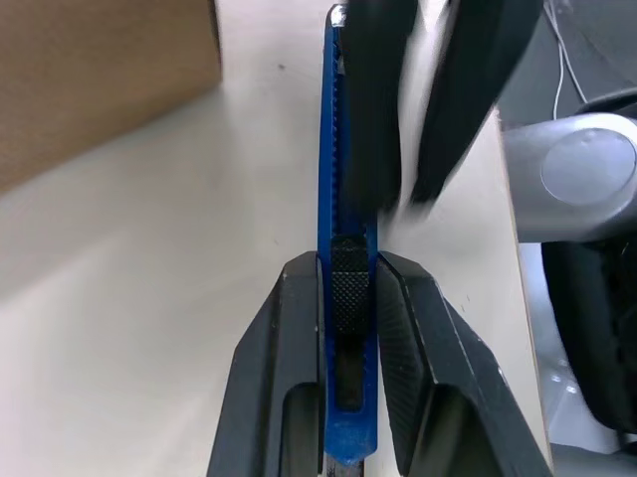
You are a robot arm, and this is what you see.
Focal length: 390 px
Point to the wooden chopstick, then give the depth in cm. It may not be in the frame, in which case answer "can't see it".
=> can't see it
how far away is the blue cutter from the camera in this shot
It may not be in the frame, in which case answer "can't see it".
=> 10.7 cm.
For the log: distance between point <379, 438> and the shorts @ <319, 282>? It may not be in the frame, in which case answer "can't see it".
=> can't see it
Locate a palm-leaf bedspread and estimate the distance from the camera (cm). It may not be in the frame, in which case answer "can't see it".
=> can't see it
